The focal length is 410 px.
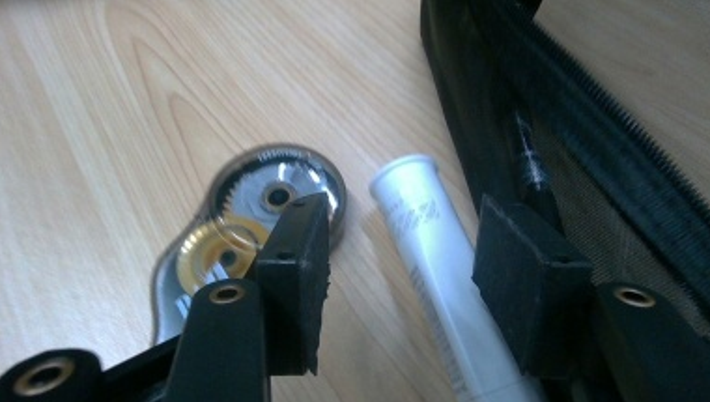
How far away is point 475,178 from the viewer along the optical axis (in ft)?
0.506

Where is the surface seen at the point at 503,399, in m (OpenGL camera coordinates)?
(0.038, -0.051, -0.103)

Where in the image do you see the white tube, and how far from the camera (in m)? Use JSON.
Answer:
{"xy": [441, 266], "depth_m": 0.122}

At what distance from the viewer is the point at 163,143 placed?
6.82 inches

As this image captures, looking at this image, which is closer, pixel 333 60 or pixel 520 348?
pixel 520 348

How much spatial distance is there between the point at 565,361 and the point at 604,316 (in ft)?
0.051

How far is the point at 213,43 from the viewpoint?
0.214 m

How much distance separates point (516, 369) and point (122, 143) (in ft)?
0.557

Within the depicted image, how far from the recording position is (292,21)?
23.0cm

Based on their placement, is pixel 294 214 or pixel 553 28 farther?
pixel 553 28

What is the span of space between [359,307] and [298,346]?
0.208ft

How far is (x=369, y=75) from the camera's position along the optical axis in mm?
206

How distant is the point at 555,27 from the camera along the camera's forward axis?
242 millimetres

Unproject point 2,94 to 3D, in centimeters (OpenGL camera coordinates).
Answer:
(-15.7, 4.8, -18.5)

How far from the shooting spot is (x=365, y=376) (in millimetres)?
124

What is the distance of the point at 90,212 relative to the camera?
0.152 metres

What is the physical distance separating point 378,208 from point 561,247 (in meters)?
0.091

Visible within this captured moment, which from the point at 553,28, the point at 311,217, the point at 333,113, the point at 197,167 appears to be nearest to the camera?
the point at 311,217
